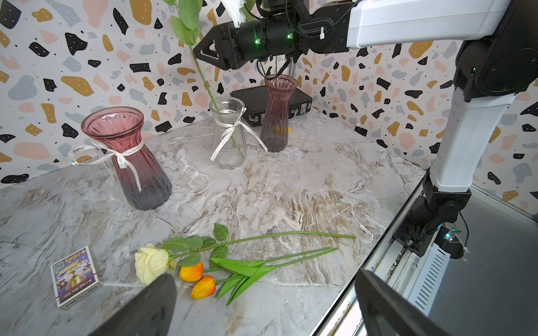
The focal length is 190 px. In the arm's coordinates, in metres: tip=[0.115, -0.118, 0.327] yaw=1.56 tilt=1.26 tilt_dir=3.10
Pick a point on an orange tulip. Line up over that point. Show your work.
Orange tulip: at (204, 288)
Spot straight below the gripper: below the image
Error right in the image ≈ -0.089 m
Error up in the image ≈ 0.076 m
Image right, in the arm's axes = (cos(yaw), sin(yaw)) = (cos(1.56), sin(1.56)) = (0.011, 1.000)
Image up, in the arm's axes = (-sin(yaw), cos(yaw)) = (-1.000, 0.011)
Move = error right × image right + error up × image up = -0.089 × (0.011, 1.000) + 0.076 × (-1.000, 0.011) = (-0.077, -0.088) m
New position = tip + move = (0.115, -0.118) + (-0.077, -0.088) = (0.038, -0.206) m
Length of the move = √((-0.077)² + (-0.088)²) = 0.117 m
Lined up before moving (within 0.02 m)? 0.117 ≥ 0.02, so no
